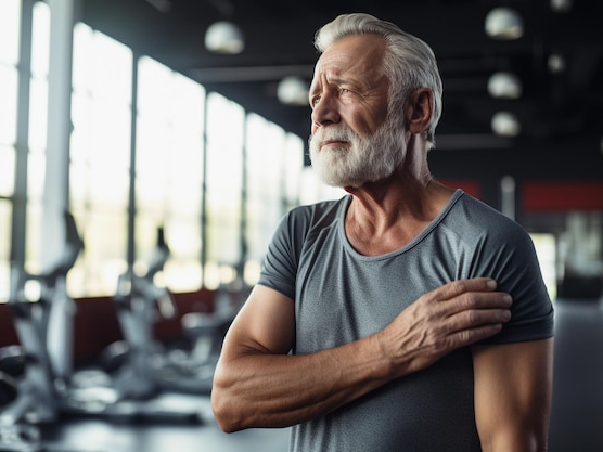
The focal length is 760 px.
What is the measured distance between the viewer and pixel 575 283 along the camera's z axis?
1667cm

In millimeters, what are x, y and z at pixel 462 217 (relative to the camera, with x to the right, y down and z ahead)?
(235, -13, 1116)

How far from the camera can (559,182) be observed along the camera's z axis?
51.7 feet

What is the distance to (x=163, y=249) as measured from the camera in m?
5.54

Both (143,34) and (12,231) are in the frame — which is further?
(143,34)

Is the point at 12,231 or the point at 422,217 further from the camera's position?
the point at 12,231

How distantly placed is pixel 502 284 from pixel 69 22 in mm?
6124

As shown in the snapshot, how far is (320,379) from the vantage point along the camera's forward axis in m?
1.08

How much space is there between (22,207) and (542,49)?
17.1 feet

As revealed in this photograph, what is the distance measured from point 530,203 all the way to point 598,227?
1498mm

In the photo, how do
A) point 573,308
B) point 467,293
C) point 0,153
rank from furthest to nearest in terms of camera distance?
point 573,308 > point 0,153 > point 467,293

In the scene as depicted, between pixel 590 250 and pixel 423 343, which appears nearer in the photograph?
pixel 423 343

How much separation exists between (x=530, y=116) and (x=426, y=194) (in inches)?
455

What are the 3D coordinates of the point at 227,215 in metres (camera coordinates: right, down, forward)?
(-1.08, -0.16, 11.07)

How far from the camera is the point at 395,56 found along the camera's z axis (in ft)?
3.87

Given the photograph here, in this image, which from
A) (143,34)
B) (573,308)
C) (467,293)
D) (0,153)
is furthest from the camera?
(573,308)

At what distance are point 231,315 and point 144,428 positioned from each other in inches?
65.5

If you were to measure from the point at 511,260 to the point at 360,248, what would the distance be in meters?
0.24

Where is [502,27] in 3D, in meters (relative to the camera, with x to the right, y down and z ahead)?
(1.52, -1.50, 5.77)

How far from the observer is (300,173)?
15.0 m

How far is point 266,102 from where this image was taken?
12.2 metres

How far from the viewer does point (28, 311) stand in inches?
174

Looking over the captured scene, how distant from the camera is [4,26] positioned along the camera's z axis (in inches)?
233
